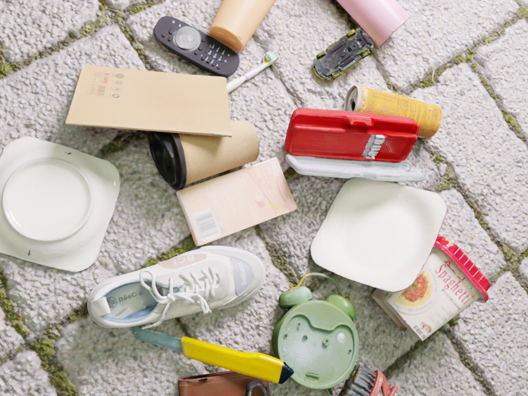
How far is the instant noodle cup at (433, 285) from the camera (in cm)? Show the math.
Edges: (396, 324), (471, 260)
True size across the line of sight ~ 14.2 cm
Size in the image = sqrt((471 - 396)**2 + (324 - 260)**2) = 99 px
Focal length ~ 500 px
Depth = focal length * true size / size in the image = 500 * 14.2 / 99 = 71.7 cm
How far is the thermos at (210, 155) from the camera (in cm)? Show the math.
Edges: (154, 162), (259, 149)
True size across the line of sight ~ 14.7 cm
Size in the image = sqrt((259 - 154)**2 + (162 - 149)**2) = 106 px
Depth = focal length * true size / size in the image = 500 * 14.7 / 106 = 69.3 cm
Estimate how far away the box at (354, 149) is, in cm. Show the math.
Edges: (285, 140), (411, 149)
True size across the line of sight ~ 18.7 cm
Size in the image = sqrt((411 - 285)**2 + (149 - 140)**2) = 126 px
Depth = focal length * true size / size in the image = 500 * 18.7 / 126 = 74.2 cm
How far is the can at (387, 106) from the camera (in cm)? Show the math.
Edges: (345, 97), (440, 124)
True size across the line of sight ~ 15.5 cm
Size in the image = sqrt((440 - 345)**2 + (124 - 97)**2) = 99 px
Depth = focal length * true size / size in the image = 500 * 15.5 / 99 = 78.3 cm
